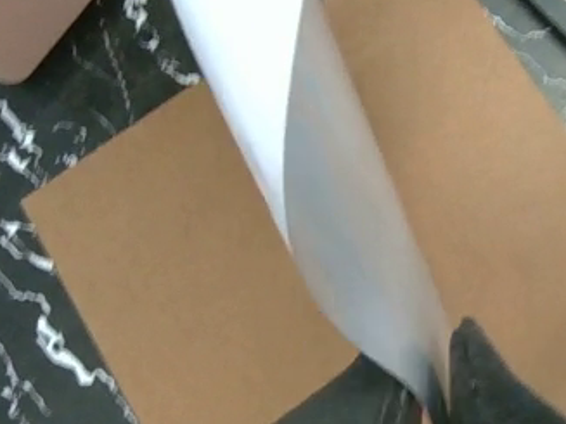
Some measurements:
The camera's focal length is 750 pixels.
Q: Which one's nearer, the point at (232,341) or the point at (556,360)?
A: That would be the point at (556,360).
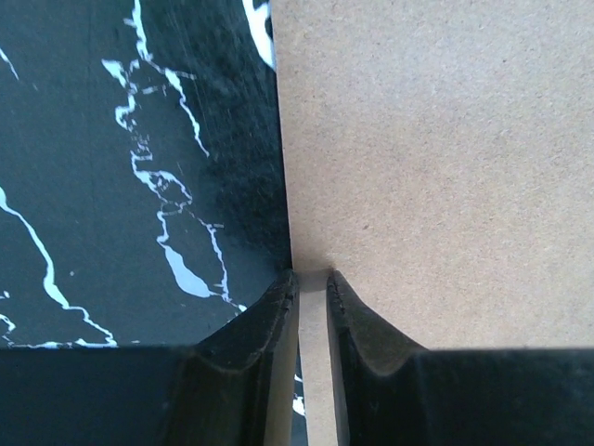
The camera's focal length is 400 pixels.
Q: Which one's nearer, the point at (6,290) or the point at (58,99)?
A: That would be the point at (58,99).
